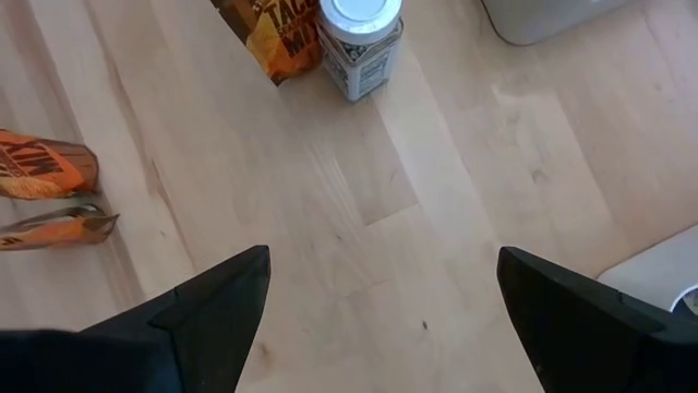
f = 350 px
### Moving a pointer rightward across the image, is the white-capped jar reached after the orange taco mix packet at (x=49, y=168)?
Yes

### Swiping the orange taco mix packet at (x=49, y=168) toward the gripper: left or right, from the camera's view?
Right

